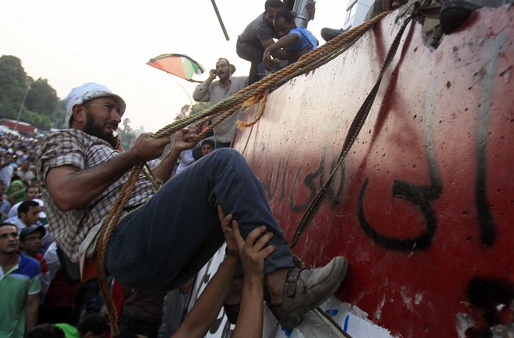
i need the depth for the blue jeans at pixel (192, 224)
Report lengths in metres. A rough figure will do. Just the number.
1.63

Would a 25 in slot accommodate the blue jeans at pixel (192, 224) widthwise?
yes

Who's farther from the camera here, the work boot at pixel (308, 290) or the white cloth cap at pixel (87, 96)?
white cloth cap

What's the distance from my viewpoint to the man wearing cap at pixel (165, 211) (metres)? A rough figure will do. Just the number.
1.64

